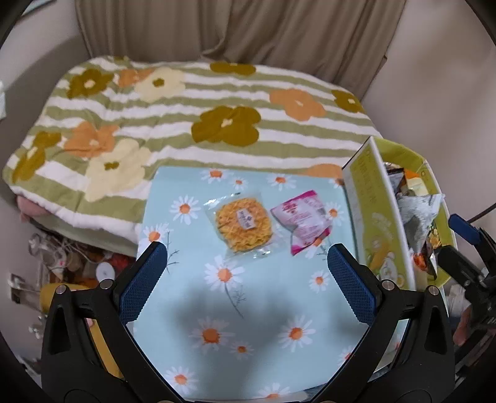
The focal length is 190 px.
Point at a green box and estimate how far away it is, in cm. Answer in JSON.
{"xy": [376, 223], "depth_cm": 26.7}
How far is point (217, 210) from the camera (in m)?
0.312
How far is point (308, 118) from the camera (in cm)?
81.7
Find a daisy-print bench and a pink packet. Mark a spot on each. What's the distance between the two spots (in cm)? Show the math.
Daisy-print bench: at (248, 310), depth: about 25.0 cm
Pink packet: at (302, 222), depth: about 29.6 cm
Difference across the image: about 15.8 cm
Depth difference = 29.6 - 25.0 = 4.6 cm
Distance = sqrt(difference across the image^2 + depth difference^2) = sqrt(15.8^2 + 4.6^2) = 16.5 cm
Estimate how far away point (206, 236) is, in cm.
30.3
